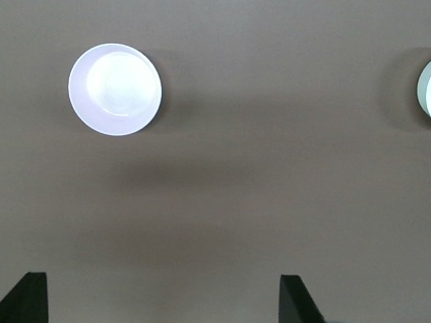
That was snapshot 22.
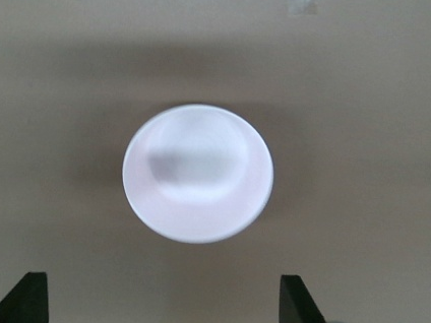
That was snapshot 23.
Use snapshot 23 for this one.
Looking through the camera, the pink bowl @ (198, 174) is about 36.5 cm away.
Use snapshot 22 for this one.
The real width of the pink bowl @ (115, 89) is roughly 12.4 cm.
